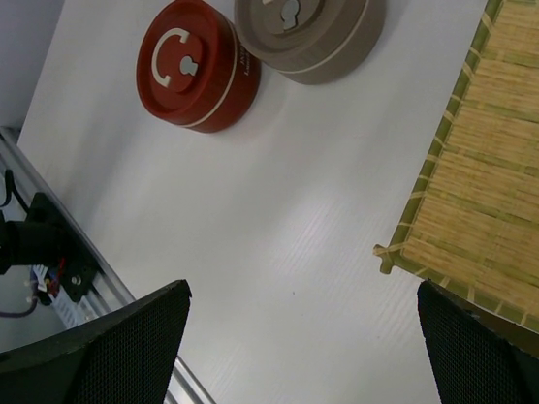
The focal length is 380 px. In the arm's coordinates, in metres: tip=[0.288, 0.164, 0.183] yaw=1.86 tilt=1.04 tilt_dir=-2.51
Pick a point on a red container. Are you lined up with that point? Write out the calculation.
Red container: at (197, 77)
Where the gripper would land if it went straight down: (411, 276)
Gap right in the image ≈ -0.176 m
Gap up in the image ≈ 0.180 m
Image right, in the arm's axes = (cos(yaw), sin(yaw)) = (cos(1.86), sin(1.86)) = (-0.285, 0.958)
Image up, in the arm's axes = (-sin(yaw), cos(yaw)) = (-0.958, -0.285)
Move = gap right × image right + gap up × image up = -0.176 × (-0.285, 0.958) + 0.180 × (-0.958, -0.285) = (-0.122, -0.220) m
Target = tip + move = (0.288, 0.164) + (-0.122, -0.220) = (0.166, -0.056) m
Distance to move = √((-0.122)² + (-0.220)²) = 0.252 m
Lined up (within 0.02 m)? 0.252 ≥ 0.02, so no
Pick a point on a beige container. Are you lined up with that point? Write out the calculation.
Beige container: at (315, 41)
Where the gripper would land if it went straight down: (411, 276)
Gap right in the image ≈ -0.050 m
Gap up in the image ≈ 0.172 m
Image right, in the arm's axes = (cos(yaw), sin(yaw)) = (cos(1.86), sin(1.86)) = (-0.285, 0.958)
Image up, in the arm's axes = (-sin(yaw), cos(yaw)) = (-0.958, -0.285)
Move = gap right × image right + gap up × image up = -0.050 × (-0.285, 0.958) + 0.172 × (-0.958, -0.285) = (-0.151, -0.097) m
Target = tip + move = (0.288, 0.164) + (-0.151, -0.097) = (0.137, 0.067) m
Distance to move = √((-0.151)² + (-0.097)²) = 0.179 m
Lined up (within 0.02 m)? 0.179 ≥ 0.02, so no
